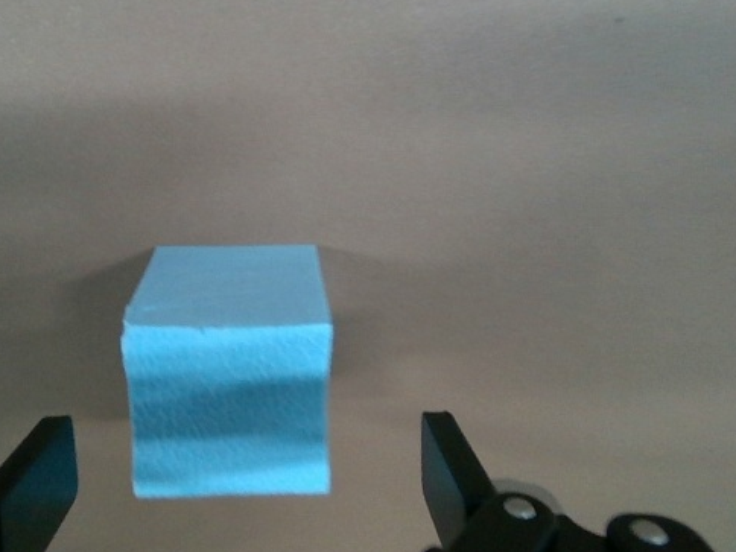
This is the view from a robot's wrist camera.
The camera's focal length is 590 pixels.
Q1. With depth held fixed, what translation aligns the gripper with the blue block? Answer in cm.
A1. To face the blue block head-on, the hand should translate 0.3 centimeters to the left and 2.2 centimeters up.

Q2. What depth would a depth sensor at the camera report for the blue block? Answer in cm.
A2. From the lens, the blue block is about 14.7 centimeters away.

